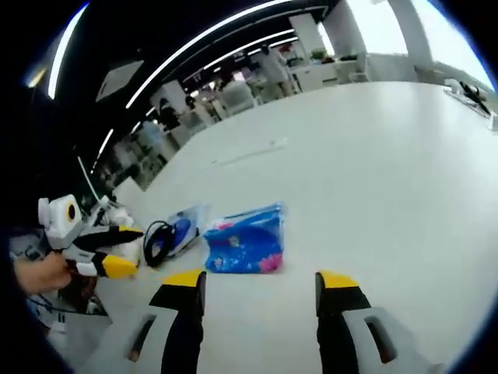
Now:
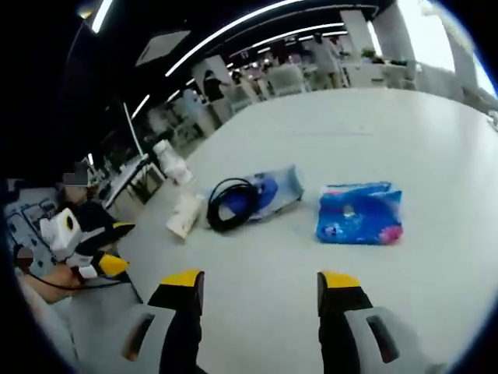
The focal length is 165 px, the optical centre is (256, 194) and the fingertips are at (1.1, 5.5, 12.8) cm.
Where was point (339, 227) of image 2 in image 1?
[225, 258]
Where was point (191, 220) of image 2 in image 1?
[135, 260]
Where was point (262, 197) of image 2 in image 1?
[176, 235]
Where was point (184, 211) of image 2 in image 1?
[128, 253]
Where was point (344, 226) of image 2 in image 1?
[230, 257]
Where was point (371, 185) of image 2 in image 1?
[264, 211]
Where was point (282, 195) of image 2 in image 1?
[191, 231]
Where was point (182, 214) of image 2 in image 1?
[127, 256]
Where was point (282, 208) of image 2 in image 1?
[187, 244]
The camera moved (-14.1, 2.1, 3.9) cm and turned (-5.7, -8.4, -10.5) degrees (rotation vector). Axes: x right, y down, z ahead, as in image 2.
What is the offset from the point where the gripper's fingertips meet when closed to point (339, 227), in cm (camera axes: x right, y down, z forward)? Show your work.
In image 1: (225, 258)
Lens distortion: too large to triangulate
Estimated depth ~ 20.5 cm
Right of the camera ~ 11.5 cm
Down from the camera ~ 4.6 cm
Offset = (right, down, depth) - fingertips = (11.5, 4.6, 20.5) - (1.1, 5.5, 12.8) = (10.4, -0.9, 7.7) cm
Would the fingertips close on that exact spot? no
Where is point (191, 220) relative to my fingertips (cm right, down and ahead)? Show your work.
In image 1: (135, 260)
Lens distortion: too large to triangulate
Estimated depth ~ 32.7 cm
Right of the camera ~ -13.7 cm
Down from the camera ~ 5.6 cm
Offset = (right, down, depth) - fingertips = (-13.7, 5.6, 32.7) - (1.1, 5.5, 12.8) = (-14.8, 0.1, 19.9) cm
Would the fingertips close on that exact spot? no
